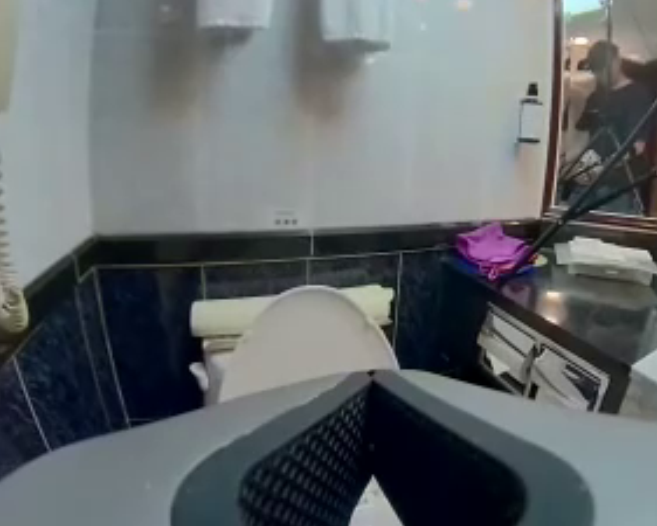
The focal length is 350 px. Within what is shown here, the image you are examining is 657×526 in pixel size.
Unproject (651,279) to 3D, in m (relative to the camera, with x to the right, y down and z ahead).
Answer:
(0.777, 0.074, 0.671)

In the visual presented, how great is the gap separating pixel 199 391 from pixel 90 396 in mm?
273

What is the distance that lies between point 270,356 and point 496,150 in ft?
2.438

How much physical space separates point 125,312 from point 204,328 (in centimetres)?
19.8

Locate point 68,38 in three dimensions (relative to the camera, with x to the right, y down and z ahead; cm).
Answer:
(-45.2, -35.3, 45.4)

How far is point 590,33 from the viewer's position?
2.524 feet

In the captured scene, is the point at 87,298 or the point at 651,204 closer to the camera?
the point at 87,298

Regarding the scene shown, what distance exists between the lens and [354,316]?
654 millimetres

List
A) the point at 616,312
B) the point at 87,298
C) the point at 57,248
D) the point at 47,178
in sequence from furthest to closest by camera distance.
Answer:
the point at 87,298, the point at 616,312, the point at 57,248, the point at 47,178

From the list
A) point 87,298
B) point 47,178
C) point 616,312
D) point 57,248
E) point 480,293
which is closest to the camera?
point 47,178

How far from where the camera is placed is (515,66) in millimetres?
769

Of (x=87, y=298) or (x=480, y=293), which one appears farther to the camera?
(x=480, y=293)

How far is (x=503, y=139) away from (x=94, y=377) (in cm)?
111.0

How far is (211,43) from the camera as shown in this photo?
1.960ft

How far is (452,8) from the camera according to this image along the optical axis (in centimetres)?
67.9

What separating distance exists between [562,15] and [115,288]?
4.498ft

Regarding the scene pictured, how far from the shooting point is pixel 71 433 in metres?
0.519

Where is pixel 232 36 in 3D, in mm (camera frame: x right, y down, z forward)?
(-201, -440, 602)

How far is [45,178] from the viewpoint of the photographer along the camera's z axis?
46.4cm

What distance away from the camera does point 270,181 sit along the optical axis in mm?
724

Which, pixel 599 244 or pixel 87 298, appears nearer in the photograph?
pixel 87 298

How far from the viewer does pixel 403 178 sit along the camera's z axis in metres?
0.798

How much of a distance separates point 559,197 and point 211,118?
98.0 cm
